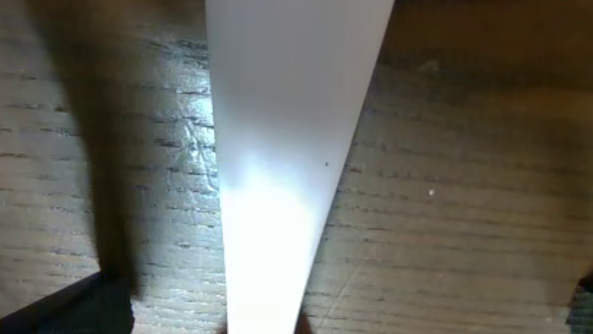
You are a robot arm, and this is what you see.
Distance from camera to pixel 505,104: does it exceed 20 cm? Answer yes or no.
No
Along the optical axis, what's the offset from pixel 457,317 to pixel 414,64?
About -3.6 cm
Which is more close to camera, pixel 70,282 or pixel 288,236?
Pixel 288,236
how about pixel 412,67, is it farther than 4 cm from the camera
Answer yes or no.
Yes
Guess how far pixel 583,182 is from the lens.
About 7.3 cm
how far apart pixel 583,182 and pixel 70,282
About 10.1 cm
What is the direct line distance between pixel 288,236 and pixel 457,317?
About 4.5 cm
